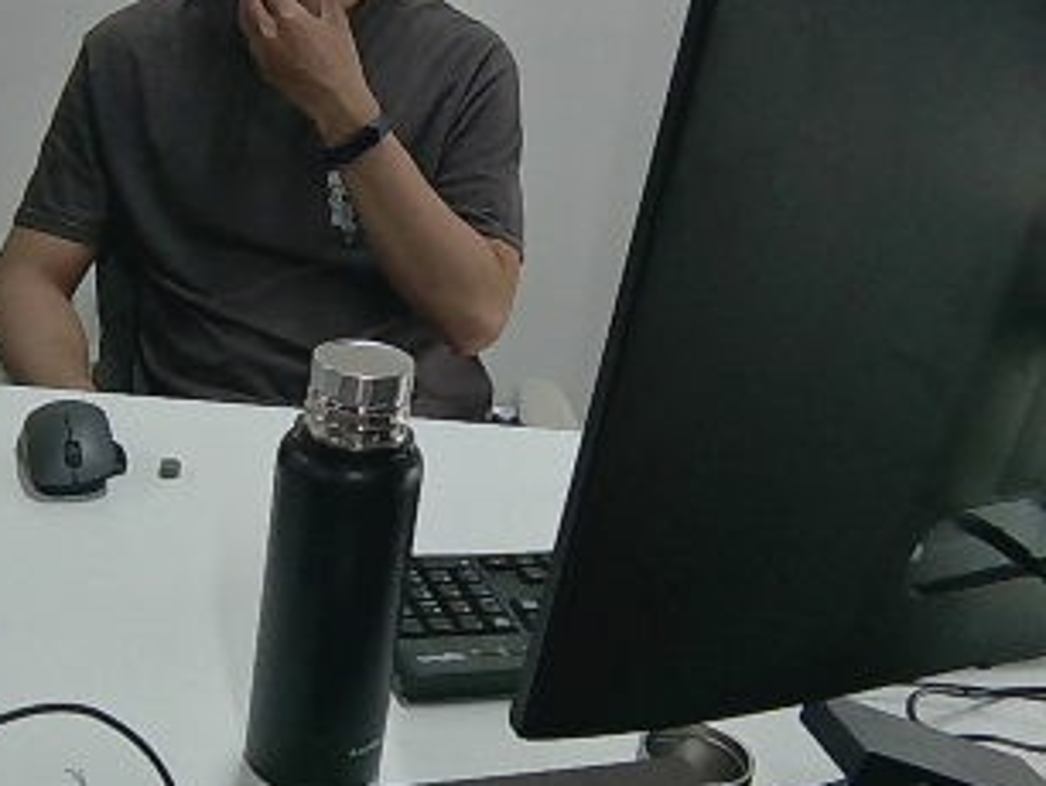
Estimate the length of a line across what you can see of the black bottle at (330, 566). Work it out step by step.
Actual size ≈ 6.4 cm
Edge pixels: (268, 559), (400, 575)
Size in pixels = sqrt((400 - 268)^2 + (575 - 559)^2) = 133 px
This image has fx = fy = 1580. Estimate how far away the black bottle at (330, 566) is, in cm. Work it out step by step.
Depth = focal length * actual size / size in pixels = 1580 * 6.4 / 133 = 76.0 cm
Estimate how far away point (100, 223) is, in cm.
159.0
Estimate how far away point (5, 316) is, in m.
1.53
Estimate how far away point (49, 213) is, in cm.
158.5
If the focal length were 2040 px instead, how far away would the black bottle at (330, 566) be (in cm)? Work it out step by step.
Depth = focal length * actual size / size in pixels = 2040 * 6.4 / 133 = 98.2 cm
